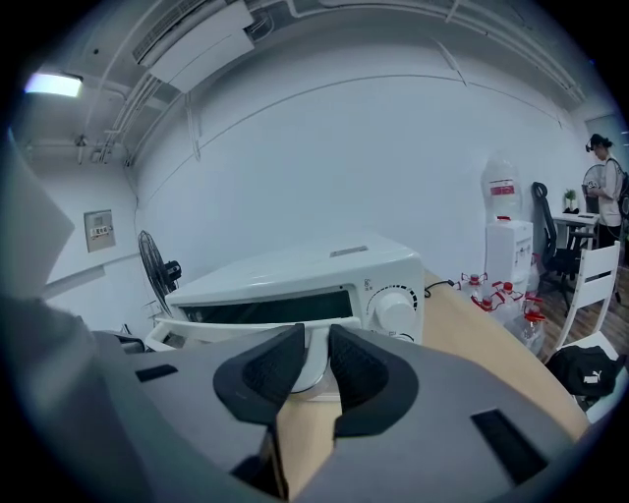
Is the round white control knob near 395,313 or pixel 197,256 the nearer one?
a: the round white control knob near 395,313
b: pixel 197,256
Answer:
a
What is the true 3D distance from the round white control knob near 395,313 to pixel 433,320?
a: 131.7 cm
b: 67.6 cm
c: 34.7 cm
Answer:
c
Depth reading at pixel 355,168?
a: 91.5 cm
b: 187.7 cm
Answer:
a
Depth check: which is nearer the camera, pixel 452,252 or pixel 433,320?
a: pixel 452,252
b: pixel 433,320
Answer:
b
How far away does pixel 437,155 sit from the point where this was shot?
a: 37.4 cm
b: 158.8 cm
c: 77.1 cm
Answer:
c
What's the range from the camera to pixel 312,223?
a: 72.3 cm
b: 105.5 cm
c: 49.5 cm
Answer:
b
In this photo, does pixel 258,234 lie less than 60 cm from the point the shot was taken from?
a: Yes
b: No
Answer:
b
